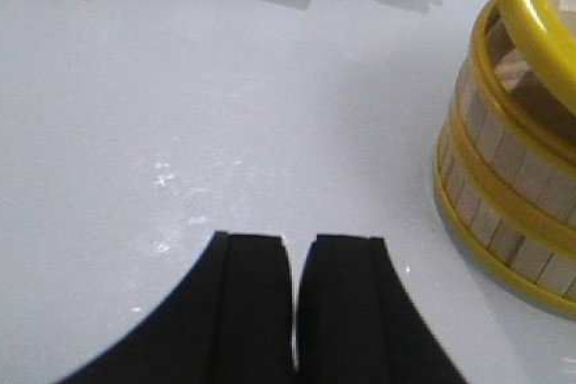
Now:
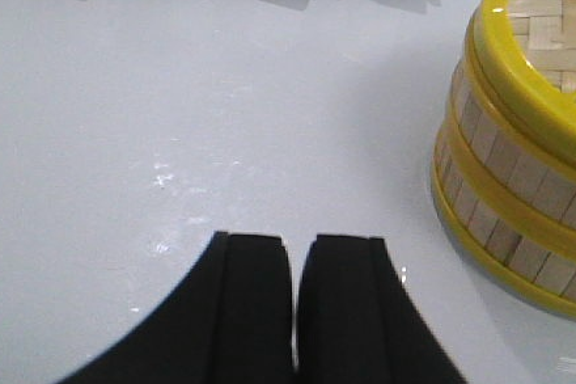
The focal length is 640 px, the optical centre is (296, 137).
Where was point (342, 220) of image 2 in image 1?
[344, 221]
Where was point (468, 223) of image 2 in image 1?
[470, 224]
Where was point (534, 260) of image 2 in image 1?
[537, 260]
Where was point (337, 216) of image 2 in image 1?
[338, 217]
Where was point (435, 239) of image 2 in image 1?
[437, 239]
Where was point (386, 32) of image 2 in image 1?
[388, 31]
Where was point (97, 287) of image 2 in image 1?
[98, 287]
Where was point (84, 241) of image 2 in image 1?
[85, 241]
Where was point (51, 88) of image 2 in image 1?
[52, 87]
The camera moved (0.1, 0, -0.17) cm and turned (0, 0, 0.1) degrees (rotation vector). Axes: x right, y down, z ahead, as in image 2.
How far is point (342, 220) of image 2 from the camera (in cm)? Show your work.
Match in image 1: (344, 221)
Lens distortion: small
Without the rotation = (344, 221) rotated by (0, 0, -0.1) degrees = (344, 221)
Shift in x = 344 - 342 = 2 px, too small to triangulate
Depth ≈ 45.9 cm
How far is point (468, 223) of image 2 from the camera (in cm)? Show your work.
Match in image 1: (470, 224)
Lens distortion: small
Without the rotation = (470, 224) rotated by (0, 0, -0.1) degrees = (470, 224)
Shift in x = 470 - 468 = 2 px, too small to triangulate
Depth ≈ 43.3 cm
